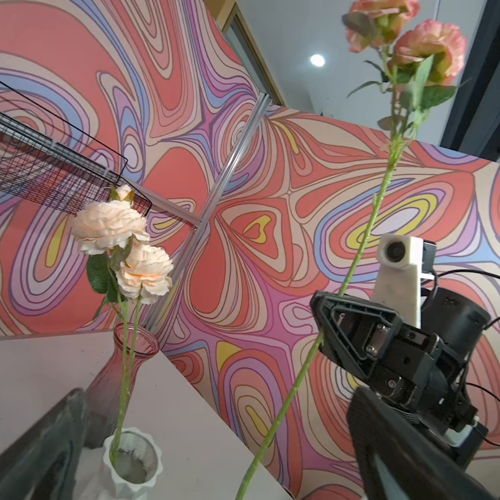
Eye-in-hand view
In the gripper's frame of reference, is the vase @ (131,465) up or down from the jaws' axis, and how much, in cm?
27.6 centimeters down
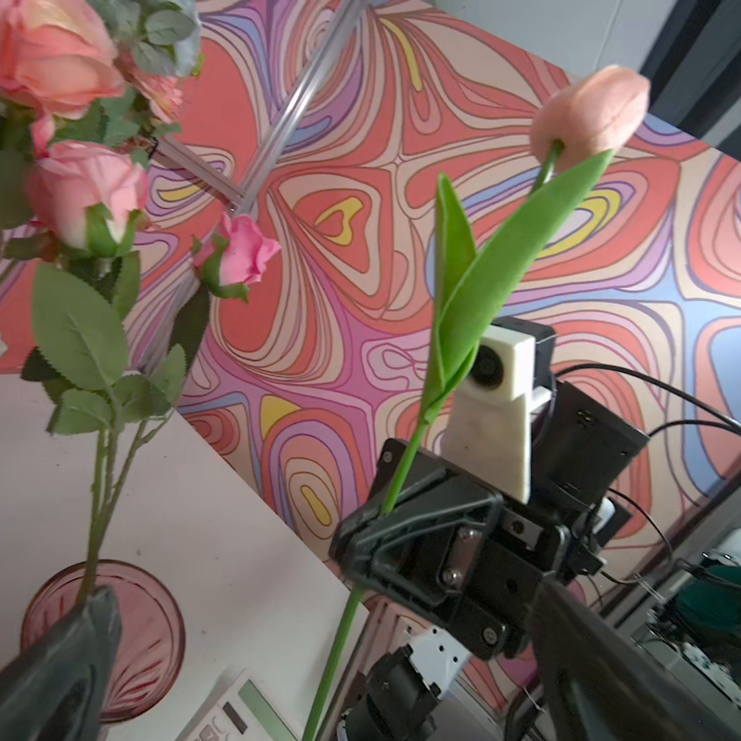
In the gripper's frame of reference, is the peach tulip up or down from the jaws' axis, and how much, in cm?
9.7 centimeters up
